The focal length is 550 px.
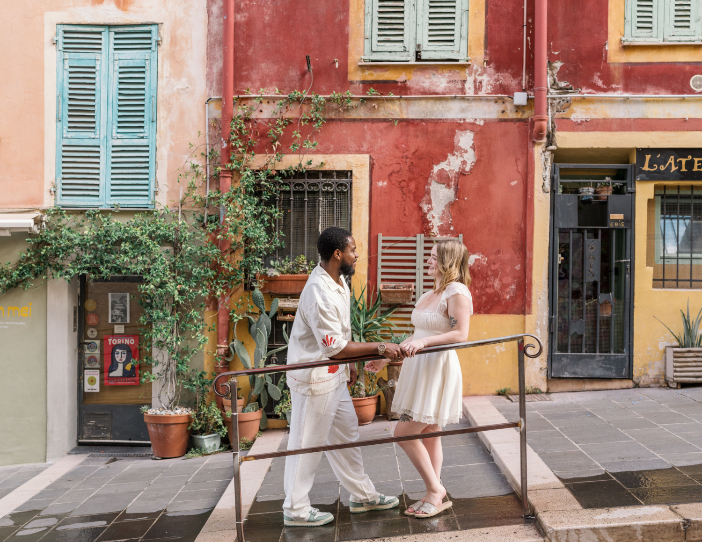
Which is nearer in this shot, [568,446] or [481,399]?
[568,446]

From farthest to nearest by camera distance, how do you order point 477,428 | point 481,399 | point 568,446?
point 481,399
point 568,446
point 477,428

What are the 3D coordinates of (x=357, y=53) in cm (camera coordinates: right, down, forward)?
(8, -255, 646)

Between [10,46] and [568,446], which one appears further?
[10,46]

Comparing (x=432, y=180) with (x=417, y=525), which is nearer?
(x=417, y=525)

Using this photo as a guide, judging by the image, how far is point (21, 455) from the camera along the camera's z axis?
6.61 metres

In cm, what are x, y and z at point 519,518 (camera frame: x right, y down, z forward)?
(104, 153, 341)

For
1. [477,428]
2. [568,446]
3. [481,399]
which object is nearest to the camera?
[477,428]

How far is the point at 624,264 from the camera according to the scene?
6.52m

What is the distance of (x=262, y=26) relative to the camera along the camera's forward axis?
6535 mm

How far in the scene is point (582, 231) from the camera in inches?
259

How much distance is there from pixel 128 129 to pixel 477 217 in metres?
4.32

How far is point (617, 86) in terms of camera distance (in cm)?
632

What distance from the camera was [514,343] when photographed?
6.33 m

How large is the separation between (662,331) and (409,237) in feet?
10.3

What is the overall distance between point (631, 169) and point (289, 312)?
434cm

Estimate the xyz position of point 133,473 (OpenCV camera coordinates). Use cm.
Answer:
(-224, 208, 566)

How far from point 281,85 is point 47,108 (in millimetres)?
2841

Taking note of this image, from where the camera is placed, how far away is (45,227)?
21.3ft

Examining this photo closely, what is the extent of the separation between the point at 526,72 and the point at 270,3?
3116mm

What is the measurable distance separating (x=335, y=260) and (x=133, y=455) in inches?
182

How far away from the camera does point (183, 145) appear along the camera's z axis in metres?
6.59

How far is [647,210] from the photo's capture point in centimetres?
671
